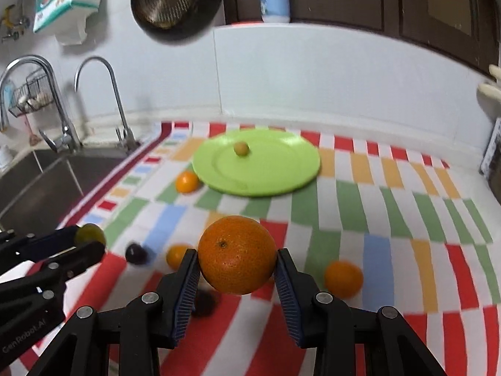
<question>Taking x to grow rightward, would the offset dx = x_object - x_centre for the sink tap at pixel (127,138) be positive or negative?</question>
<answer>negative</answer>
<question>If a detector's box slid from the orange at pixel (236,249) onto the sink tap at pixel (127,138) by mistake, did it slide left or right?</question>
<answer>left</answer>
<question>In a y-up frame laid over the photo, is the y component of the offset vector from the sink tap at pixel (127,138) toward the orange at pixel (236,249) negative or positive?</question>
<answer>negative</answer>
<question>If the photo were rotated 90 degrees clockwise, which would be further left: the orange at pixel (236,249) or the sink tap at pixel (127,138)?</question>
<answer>the orange</answer>
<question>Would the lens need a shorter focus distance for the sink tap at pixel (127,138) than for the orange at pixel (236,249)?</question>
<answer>no</answer>
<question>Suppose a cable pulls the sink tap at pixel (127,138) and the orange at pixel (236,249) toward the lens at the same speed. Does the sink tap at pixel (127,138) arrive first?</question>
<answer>no</answer>
